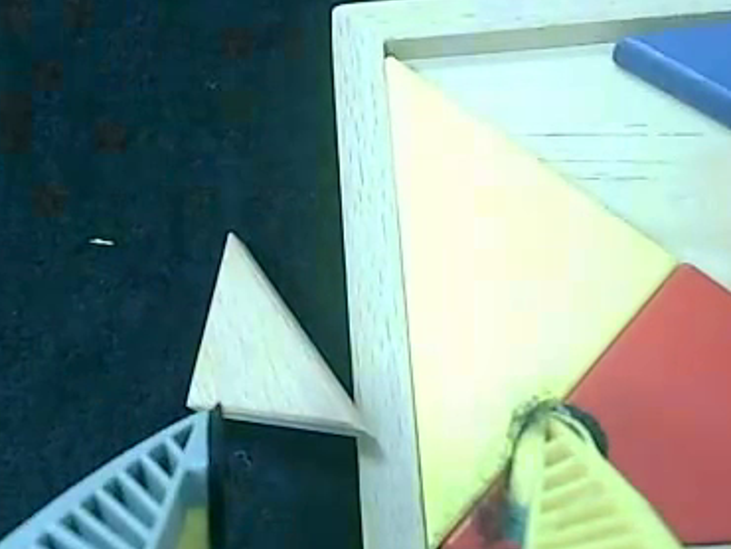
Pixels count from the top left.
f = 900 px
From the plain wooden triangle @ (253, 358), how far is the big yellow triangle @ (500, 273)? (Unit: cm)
The vector from the plain wooden triangle @ (253, 358) to the big yellow triangle @ (500, 273) has a length of 4.8 centimeters.
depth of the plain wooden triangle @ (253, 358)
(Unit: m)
The plain wooden triangle @ (253, 358) lies at roughly 0.158 meters from the camera.
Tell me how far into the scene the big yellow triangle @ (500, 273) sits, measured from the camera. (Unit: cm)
The depth of the big yellow triangle @ (500, 273) is 16.7 centimeters.
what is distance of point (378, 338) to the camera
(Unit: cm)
Point (378, 338) has a depth from the camera of 16.3 centimeters.
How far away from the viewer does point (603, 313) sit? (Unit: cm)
From where the picture was taken, point (603, 313) is about 16.5 centimeters away.
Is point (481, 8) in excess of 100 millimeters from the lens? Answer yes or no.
Yes
